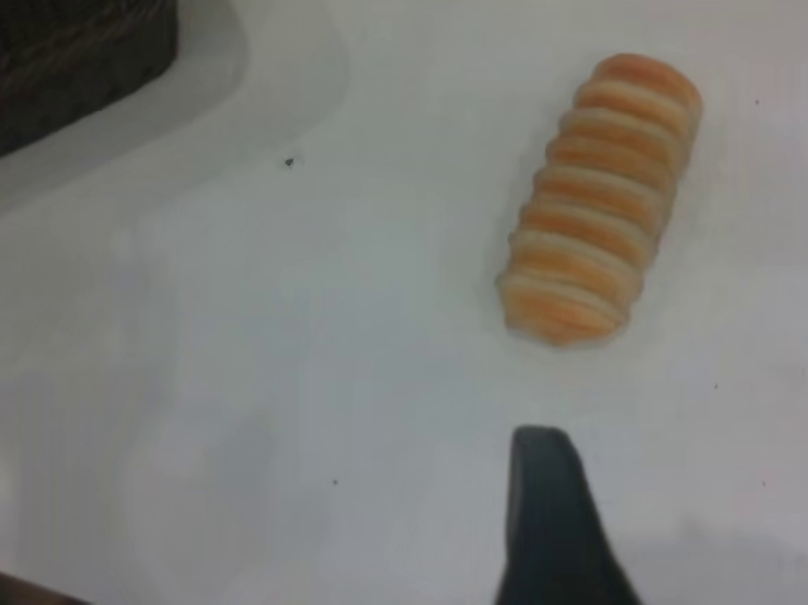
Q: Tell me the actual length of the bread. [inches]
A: 5.5 inches
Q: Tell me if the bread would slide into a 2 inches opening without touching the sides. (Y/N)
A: N
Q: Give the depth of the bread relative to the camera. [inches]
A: 14.9 inches
